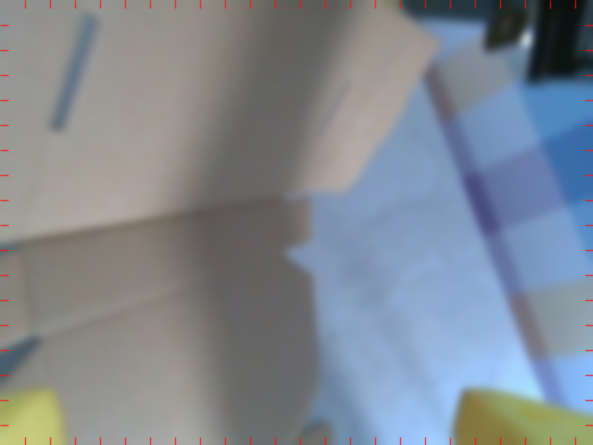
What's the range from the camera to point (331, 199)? approx. 47.9cm
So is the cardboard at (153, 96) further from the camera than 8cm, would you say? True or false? true
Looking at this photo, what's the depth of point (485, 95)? approx. 69.1cm
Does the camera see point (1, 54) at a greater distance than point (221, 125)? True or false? false
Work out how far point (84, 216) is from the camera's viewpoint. approx. 19.4cm
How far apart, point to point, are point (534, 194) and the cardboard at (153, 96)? approx. 59.2cm
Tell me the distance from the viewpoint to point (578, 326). approx. 62.2cm
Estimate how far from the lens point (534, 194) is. approx. 65.2cm
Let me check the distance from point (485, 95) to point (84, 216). approx. 63.0cm
